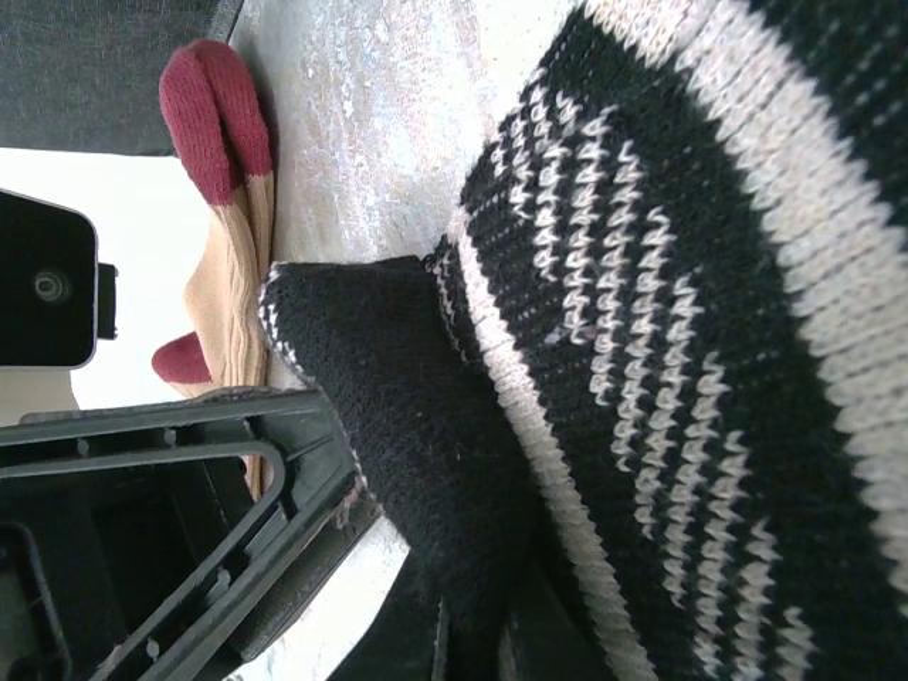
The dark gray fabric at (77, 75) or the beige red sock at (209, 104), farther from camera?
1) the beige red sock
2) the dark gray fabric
2)
